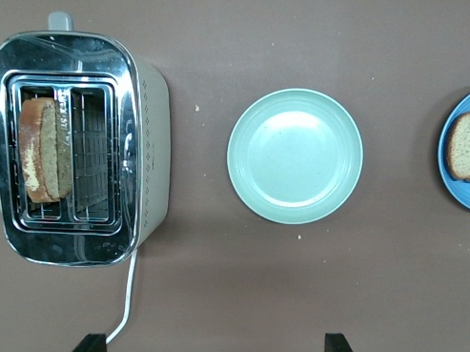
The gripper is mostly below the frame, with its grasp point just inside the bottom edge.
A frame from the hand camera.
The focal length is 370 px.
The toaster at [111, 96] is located 0.30 meters from the end effector's fingertips.
